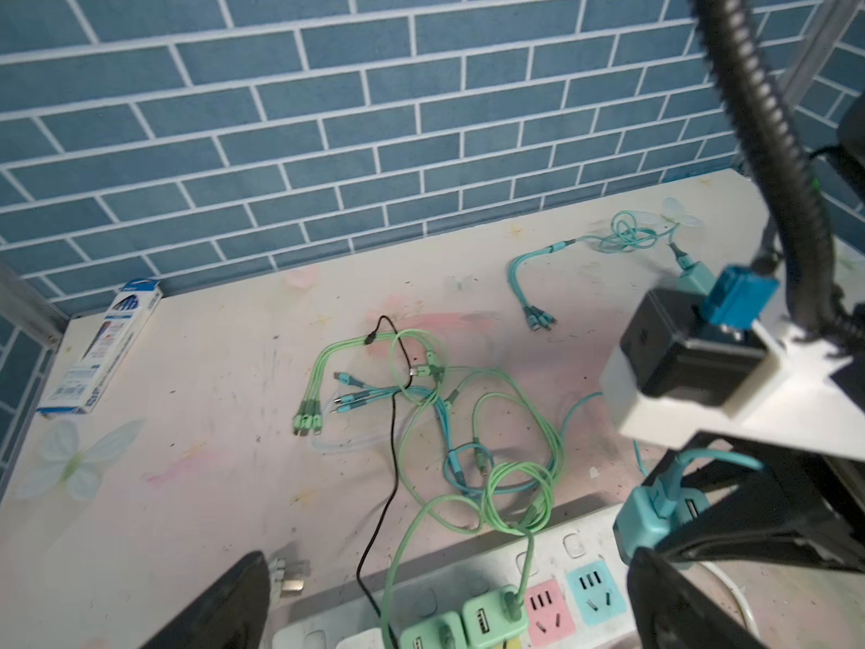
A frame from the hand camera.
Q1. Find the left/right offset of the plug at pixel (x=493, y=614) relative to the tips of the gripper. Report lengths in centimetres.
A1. right 3.3 cm

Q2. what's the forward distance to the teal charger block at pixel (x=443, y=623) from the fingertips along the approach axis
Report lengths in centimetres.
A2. 7.5 cm

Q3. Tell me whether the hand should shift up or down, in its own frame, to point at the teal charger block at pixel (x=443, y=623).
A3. down

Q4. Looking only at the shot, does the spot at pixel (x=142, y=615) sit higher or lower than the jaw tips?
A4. lower

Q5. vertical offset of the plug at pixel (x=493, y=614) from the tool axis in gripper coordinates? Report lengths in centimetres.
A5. down 15.8 cm

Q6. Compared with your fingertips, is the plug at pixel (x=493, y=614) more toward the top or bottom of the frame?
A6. bottom

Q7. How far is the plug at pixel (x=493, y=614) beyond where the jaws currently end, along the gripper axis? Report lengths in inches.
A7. 3.1 in

